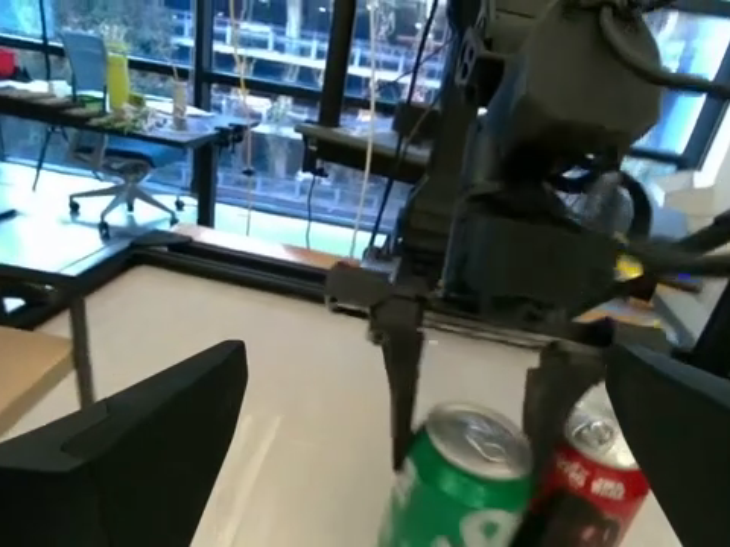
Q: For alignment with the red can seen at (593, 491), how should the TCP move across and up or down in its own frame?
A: Move 10.8 centimetres right and 13.6 centimetres down.
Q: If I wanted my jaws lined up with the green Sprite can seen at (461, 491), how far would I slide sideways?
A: Best guess: 3.3 centimetres right.
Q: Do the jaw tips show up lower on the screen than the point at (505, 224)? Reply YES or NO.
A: YES.
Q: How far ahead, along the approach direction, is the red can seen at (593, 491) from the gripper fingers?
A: 10.5 centimetres along the approach axis.
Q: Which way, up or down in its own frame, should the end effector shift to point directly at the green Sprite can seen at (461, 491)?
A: Move down.
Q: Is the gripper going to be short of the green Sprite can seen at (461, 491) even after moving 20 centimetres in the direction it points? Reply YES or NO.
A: NO.
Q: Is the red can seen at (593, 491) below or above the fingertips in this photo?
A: In the photo, the red can seen at (593, 491) is below the fingertips.
